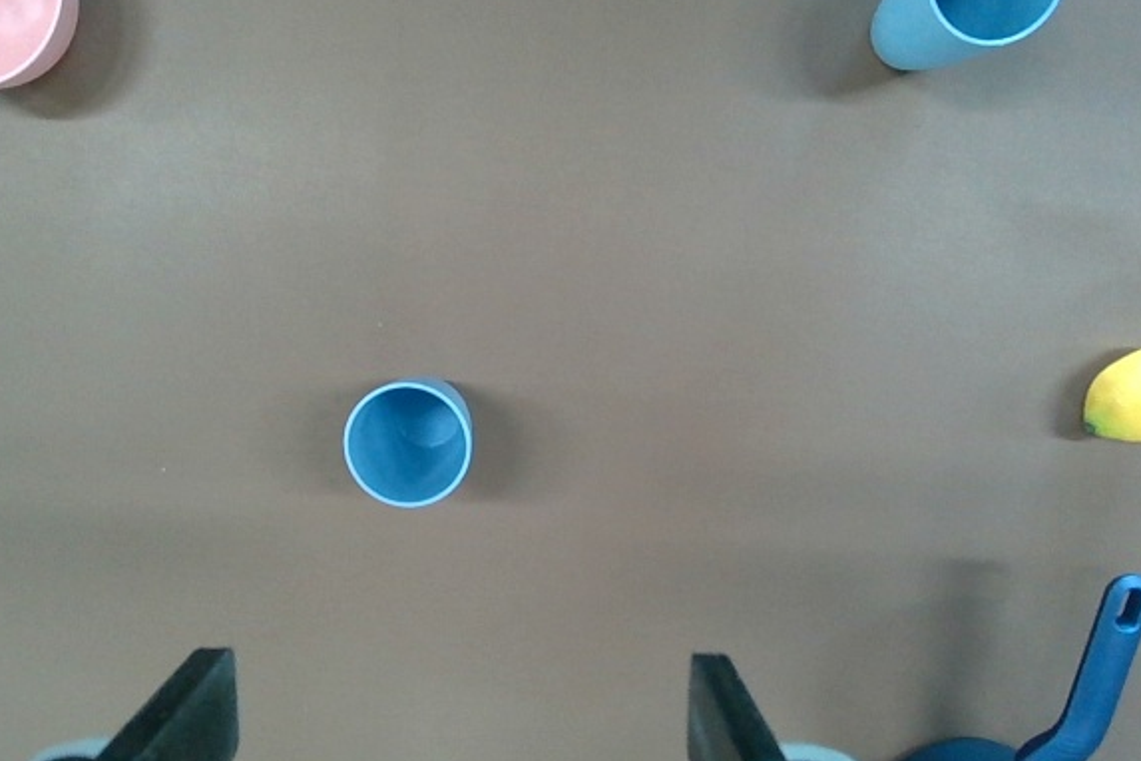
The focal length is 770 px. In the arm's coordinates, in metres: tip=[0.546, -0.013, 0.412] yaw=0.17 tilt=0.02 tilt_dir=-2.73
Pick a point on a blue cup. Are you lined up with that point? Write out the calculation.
Blue cup: pixel (407, 437)
Where the gripper would land: (513, 404)
Offset right in the image ≈ -0.079 m
Offset up in the image ≈ -0.022 m
Image right, in the arm's axes = (cos(yaw), sin(yaw)) = (cos(0.17), sin(0.17)) = (0.986, 0.169)
Image up, in the arm's axes = (-sin(yaw), cos(yaw)) = (-0.169, 0.986)
Move = offset right × image right + offset up × image up = -0.079 × (0.986, 0.169) + (-0.022) × (-0.169, 0.986) = (-0.074, -0.035) m
Target = tip + move = (0.546, -0.013) + (-0.074, -0.035) = (0.472, -0.048) m
Distance to move = √((-0.074)² + (-0.035)²) = 0.082 m
Lined up (within 0.02 m)? 0.082 ≥ 0.02, so no
